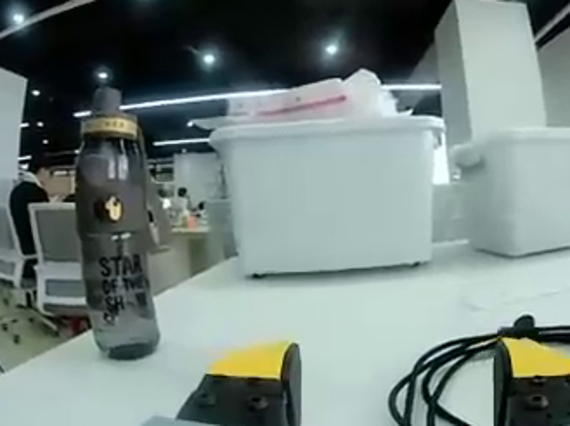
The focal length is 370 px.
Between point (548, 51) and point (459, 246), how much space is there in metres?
4.010

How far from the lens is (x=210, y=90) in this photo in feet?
16.047

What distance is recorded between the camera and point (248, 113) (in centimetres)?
74.4

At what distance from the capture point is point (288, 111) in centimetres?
69.0

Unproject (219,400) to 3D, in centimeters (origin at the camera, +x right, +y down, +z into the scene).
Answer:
(-2.0, 4.7, 8.4)

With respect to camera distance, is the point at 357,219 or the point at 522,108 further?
the point at 522,108

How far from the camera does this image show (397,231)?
63.2 centimetres

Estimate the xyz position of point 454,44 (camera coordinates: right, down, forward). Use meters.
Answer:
(1.386, -1.445, 2.624)

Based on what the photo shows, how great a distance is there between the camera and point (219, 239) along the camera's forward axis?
1.680 m

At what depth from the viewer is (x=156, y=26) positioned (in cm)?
346.0

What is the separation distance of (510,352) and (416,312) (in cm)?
31.9

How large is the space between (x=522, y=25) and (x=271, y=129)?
3096 millimetres

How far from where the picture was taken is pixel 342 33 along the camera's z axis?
12.032 ft

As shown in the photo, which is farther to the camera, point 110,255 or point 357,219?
point 357,219

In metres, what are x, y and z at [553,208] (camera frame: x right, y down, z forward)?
(0.485, 0.004, 0.540)

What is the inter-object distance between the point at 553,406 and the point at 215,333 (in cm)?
36.6

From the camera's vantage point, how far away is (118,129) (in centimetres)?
31.9

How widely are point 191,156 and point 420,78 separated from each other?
155.33 inches

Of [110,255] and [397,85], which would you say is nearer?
[110,255]

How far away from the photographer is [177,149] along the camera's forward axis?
6078 millimetres

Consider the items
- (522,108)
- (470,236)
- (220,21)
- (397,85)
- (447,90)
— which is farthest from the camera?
(397,85)

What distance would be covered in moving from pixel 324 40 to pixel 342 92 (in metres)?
3.669

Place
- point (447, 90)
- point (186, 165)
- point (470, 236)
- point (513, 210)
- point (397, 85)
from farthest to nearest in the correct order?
point (186, 165) → point (397, 85) → point (447, 90) → point (470, 236) → point (513, 210)
